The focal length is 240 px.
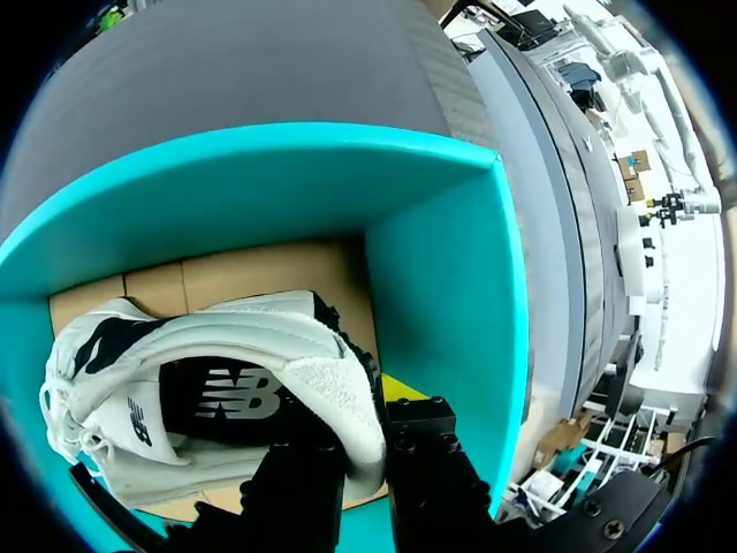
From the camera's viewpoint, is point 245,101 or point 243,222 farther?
point 245,101

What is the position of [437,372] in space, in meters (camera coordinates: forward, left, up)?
(0.125, -0.039, -0.050)

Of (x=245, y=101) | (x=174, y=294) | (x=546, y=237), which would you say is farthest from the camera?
(x=546, y=237)

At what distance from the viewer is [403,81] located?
227 millimetres

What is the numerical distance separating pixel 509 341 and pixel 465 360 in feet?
0.096

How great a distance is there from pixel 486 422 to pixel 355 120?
0.261 meters

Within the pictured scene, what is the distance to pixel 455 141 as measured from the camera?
0.066m

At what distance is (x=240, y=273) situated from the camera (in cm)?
16.1

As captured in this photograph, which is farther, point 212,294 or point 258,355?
point 212,294

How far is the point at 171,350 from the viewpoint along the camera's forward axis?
64mm

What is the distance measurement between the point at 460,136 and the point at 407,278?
0.769 feet

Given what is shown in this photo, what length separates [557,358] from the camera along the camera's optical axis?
1.655 feet

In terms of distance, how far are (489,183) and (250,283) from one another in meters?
0.161

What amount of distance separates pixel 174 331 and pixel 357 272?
0.144m

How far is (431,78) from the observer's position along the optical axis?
0.245 meters

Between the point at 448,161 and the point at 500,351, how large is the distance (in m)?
0.072

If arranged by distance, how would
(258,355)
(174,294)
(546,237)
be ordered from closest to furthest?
(258,355) < (174,294) < (546,237)

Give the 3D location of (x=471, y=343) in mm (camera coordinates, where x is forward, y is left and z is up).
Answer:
(98, -46, -27)

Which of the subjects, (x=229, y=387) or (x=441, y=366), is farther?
(x=441, y=366)

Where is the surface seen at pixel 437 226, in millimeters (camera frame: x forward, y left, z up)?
(109, -33, 26)

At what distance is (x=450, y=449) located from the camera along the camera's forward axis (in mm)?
65

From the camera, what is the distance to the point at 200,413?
0.288 feet

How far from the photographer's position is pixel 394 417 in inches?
3.07
